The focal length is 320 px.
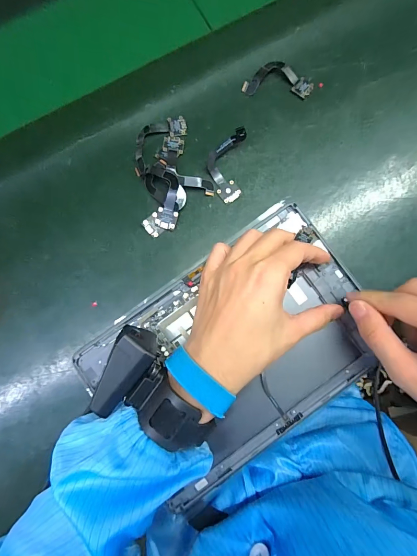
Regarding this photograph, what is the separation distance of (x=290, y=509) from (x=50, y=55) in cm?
51.7

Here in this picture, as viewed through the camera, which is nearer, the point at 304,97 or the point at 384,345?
the point at 384,345

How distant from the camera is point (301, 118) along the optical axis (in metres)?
0.344

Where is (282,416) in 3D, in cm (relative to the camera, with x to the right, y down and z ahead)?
(6.8, 12.6, 29.1)

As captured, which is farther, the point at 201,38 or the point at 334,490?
the point at 201,38

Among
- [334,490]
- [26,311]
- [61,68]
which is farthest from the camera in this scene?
[61,68]

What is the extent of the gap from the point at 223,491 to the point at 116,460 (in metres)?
0.190

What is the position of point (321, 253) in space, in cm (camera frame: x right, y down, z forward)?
(9.8, -2.2, 27.8)

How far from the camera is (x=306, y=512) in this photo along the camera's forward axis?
0.263 metres

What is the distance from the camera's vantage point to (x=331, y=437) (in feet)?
1.206

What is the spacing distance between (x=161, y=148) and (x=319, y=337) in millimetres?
265

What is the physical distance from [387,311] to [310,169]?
0.168 meters

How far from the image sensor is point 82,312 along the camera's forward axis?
0.321 m

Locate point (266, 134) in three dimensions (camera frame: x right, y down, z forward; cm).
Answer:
(6.2, -15.5, 34.3)

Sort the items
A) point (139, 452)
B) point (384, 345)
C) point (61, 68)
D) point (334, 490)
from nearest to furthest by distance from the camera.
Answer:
1. point (139, 452)
2. point (384, 345)
3. point (334, 490)
4. point (61, 68)

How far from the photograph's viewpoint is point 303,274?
0.307 meters

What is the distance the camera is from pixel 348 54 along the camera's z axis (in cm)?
34.9

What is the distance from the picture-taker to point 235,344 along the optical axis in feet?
0.759

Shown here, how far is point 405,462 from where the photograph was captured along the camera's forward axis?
402mm

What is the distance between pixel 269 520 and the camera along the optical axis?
28.2cm

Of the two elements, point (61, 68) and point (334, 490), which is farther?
point (61, 68)

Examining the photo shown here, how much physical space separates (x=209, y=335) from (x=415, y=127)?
1.021 ft

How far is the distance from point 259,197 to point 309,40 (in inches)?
7.30
